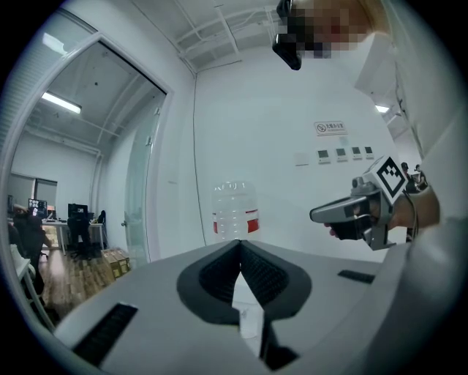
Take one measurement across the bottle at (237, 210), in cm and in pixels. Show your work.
Physical size ≈ 22.2 cm
Edge pixels: (212, 212), (257, 209)
Size in the image = √((257 - 212)² + (212 - 209)²) = 45 px
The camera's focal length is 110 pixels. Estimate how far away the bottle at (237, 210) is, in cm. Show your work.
Depth = focal length · physical size / size in the image = 110 · 22.2 / 45 = 54.3 cm
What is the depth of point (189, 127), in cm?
97.9
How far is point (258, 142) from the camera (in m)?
0.75
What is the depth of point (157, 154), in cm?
75.0
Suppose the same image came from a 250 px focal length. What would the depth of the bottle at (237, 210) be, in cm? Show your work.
Depth = focal length · physical size / size in the image = 250 · 22.2 / 45 = 123.3 cm
